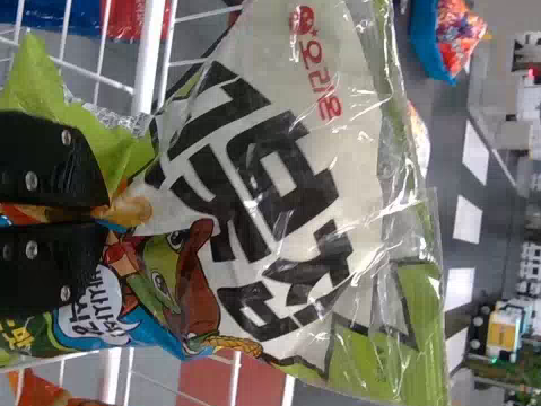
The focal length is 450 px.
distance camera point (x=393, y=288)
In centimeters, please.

Roughly 14.2 cm

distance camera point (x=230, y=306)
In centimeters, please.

Roughly 13.7 cm

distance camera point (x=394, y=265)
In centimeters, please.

Roughly 14.2 cm

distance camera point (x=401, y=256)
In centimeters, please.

Roughly 14.2 cm

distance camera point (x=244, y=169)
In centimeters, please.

Roughly 13.0 cm

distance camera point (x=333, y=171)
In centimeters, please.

Roughly 13.1 cm

